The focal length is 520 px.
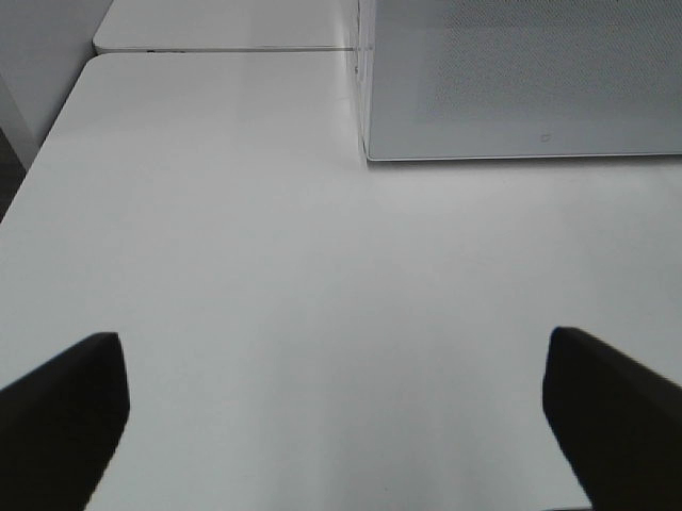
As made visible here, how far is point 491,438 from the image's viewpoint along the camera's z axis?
34.6 cm

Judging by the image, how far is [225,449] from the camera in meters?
0.344

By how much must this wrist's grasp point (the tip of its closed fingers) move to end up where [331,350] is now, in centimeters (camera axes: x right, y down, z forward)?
(-0.5, 5.7, 27.1)

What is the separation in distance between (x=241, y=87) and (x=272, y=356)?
36.7cm

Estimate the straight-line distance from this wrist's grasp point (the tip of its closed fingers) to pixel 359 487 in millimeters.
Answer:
242

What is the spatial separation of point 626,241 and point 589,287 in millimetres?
67

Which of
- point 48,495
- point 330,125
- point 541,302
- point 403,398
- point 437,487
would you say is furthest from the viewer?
point 330,125

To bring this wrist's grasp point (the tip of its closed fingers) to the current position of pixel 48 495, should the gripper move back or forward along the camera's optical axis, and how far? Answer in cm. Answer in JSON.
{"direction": "back", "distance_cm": 3.1}

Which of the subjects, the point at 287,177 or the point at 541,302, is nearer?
the point at 541,302

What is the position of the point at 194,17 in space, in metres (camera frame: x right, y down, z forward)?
(-0.206, -0.307, 0.756)

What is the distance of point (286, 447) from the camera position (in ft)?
1.130

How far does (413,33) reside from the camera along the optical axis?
41.8cm

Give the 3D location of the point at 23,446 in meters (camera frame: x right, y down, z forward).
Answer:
(-0.049, 0.034, 0.083)

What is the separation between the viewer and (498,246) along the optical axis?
1.494 ft

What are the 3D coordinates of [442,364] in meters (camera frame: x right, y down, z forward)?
(0.075, 0.096, 0.382)

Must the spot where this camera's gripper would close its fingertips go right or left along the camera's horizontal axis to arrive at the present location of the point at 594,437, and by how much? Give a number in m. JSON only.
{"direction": "right", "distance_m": 0.049}

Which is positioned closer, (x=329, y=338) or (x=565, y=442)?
(x=565, y=442)

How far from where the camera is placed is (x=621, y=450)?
94 mm

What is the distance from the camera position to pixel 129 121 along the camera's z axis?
1.943 ft

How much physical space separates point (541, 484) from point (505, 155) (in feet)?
0.993

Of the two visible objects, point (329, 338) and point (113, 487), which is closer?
point (113, 487)

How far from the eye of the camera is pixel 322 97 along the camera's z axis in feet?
2.017

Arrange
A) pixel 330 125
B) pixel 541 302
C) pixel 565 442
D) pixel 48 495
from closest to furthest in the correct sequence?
pixel 48 495, pixel 565 442, pixel 541 302, pixel 330 125

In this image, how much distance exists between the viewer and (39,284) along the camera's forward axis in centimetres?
44.0

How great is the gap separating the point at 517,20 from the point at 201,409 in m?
0.373

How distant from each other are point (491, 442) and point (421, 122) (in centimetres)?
27.4

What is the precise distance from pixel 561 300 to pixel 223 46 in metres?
0.526
